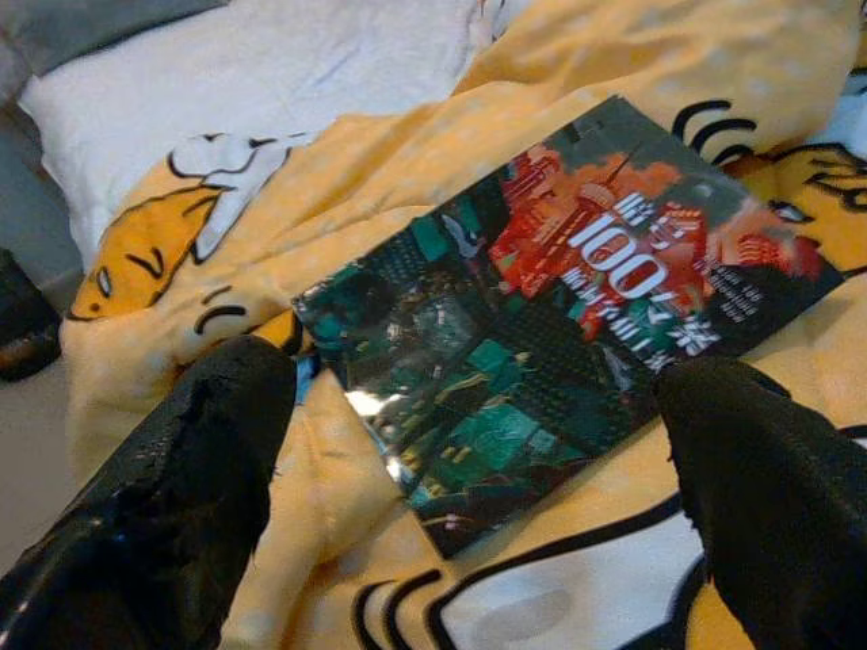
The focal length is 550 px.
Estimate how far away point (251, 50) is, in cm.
88.5
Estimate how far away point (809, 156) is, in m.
0.313
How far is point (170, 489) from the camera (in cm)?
6.3
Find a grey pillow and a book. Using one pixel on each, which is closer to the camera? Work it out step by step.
Grey pillow: at (52, 33), depth: about 106.0 cm
Book: at (497, 339), depth: about 23.9 cm
Compare the depths: 23.9 < 106.0
Closer: book
